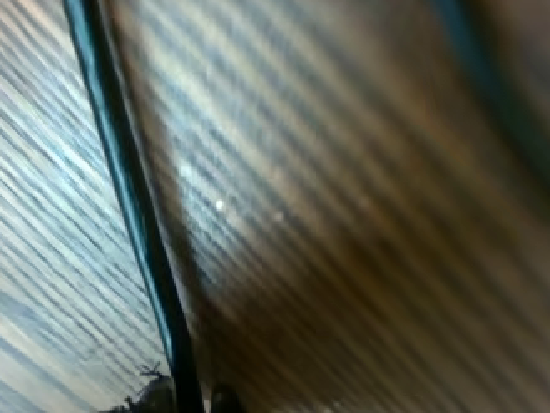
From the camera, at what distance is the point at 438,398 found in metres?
0.092

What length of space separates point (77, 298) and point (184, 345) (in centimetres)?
2.2

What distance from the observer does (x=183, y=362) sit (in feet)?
0.310

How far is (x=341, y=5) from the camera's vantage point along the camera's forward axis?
0.222 feet

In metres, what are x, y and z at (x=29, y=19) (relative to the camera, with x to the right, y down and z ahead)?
(-0.036, -0.027, 0.075)

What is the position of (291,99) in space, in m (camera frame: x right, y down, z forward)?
(0.002, -0.014, 0.074)

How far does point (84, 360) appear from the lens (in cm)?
10.4

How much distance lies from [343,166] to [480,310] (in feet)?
0.098

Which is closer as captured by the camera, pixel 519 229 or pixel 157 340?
pixel 519 229

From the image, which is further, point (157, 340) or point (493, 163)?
point (157, 340)

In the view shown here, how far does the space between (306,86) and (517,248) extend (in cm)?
3.6

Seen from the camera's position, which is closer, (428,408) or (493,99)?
(493,99)

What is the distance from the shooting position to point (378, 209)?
0.079 metres

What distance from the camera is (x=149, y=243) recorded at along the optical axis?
8.6 centimetres

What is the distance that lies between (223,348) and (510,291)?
4.7 centimetres

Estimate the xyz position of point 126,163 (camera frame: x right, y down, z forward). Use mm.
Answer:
(-23, -7, 81)

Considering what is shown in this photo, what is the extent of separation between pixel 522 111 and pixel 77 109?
2.39 inches

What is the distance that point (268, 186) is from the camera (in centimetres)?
8.0

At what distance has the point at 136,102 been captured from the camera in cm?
7.8

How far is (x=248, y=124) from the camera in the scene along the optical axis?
7.6 centimetres

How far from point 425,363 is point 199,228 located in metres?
0.042
